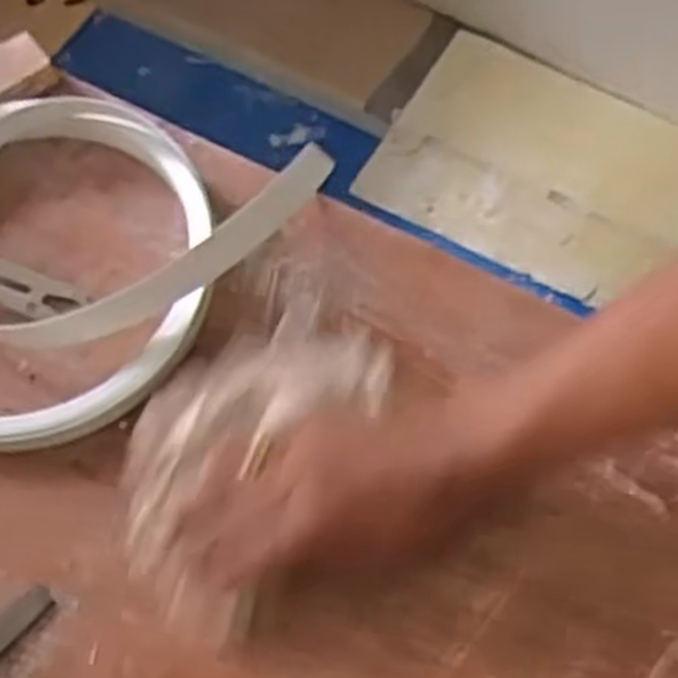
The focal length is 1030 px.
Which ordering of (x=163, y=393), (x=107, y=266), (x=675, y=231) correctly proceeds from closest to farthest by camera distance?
(x=163, y=393) < (x=107, y=266) < (x=675, y=231)

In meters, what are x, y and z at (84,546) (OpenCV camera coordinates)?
(-0.140, 0.114, 0.566)

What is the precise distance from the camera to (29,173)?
0.693 m

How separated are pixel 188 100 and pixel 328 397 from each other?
4.027 ft

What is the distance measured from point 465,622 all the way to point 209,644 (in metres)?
0.134

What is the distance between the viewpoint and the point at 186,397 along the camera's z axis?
586mm

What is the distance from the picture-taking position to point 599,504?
1.819 feet

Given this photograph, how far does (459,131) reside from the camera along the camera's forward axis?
162.0 cm

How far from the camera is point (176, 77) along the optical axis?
5.577 feet

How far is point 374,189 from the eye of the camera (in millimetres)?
1585

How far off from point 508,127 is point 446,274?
1054mm

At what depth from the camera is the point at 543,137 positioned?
161.1 cm

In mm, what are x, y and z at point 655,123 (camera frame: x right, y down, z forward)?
(499, -337, 1621)

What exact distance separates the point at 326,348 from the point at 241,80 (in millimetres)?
1182

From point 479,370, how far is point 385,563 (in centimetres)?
12.7

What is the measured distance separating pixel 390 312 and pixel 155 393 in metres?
0.146

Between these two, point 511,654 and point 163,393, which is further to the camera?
point 163,393

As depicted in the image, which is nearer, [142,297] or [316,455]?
[316,455]

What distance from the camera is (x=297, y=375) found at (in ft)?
1.912

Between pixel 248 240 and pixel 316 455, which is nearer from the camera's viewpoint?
pixel 316 455

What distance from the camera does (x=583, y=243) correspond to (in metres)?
1.515

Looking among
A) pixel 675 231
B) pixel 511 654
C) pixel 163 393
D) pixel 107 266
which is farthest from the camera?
pixel 675 231

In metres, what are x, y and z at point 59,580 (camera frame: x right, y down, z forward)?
(-0.152, 0.132, 0.560)
